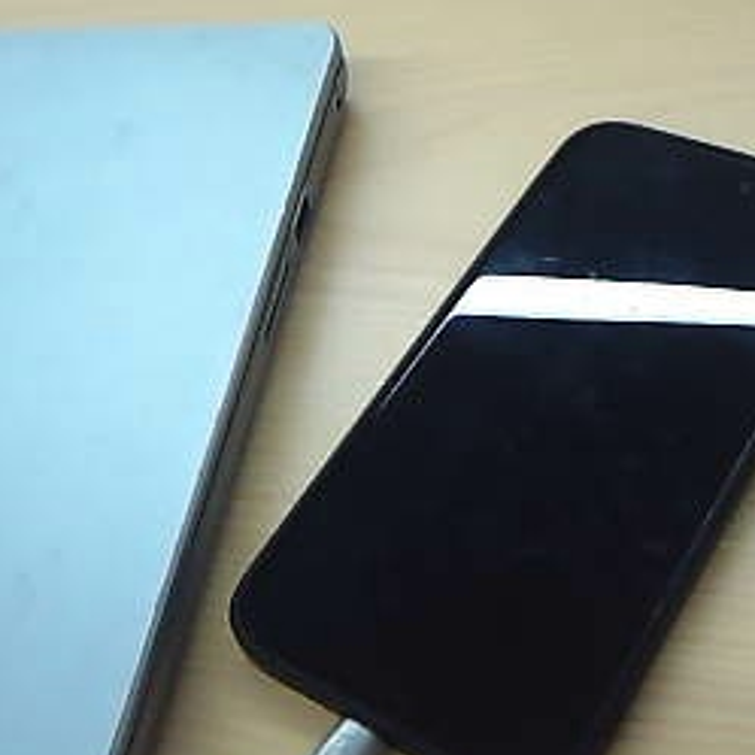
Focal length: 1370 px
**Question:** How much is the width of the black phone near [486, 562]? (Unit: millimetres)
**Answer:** 80 mm

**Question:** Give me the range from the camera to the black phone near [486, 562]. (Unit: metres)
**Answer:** 0.275 m

